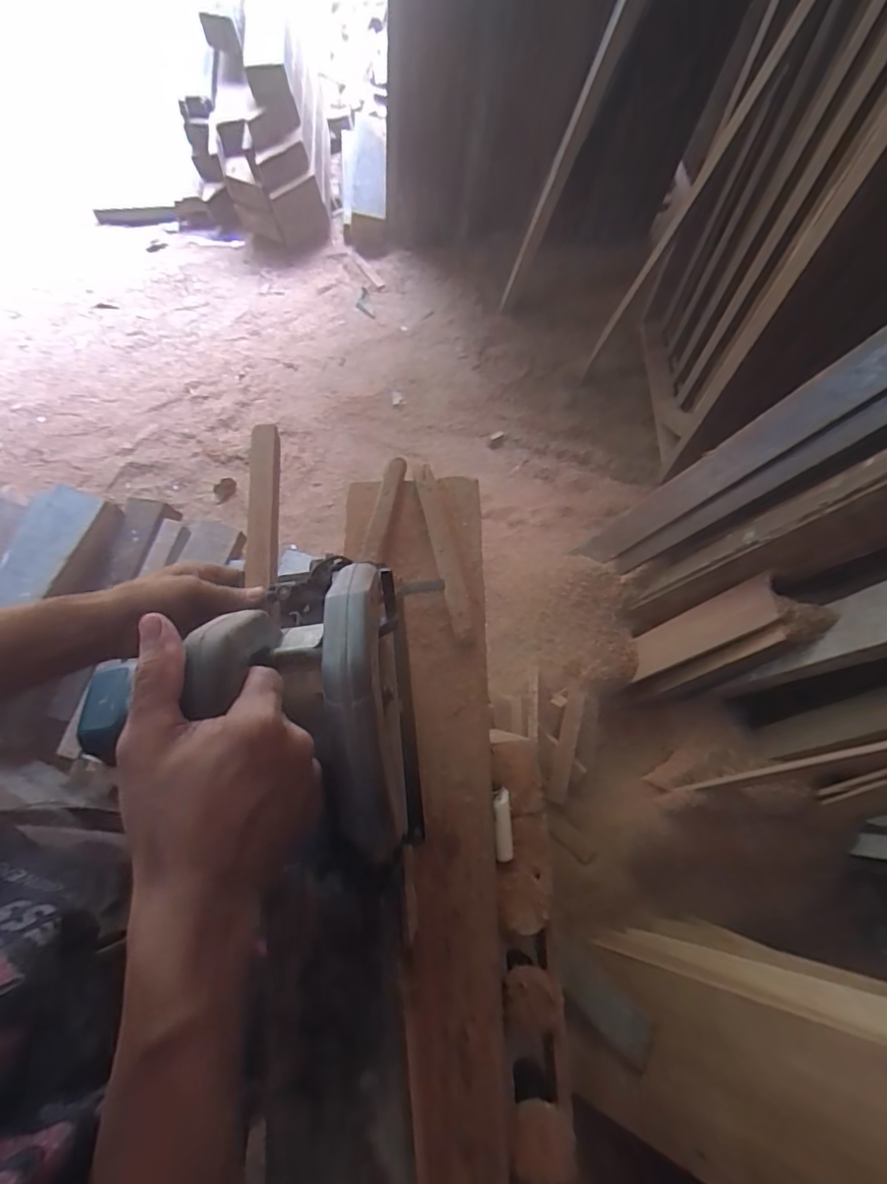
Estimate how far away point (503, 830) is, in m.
0.510
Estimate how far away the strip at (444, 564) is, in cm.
60.0
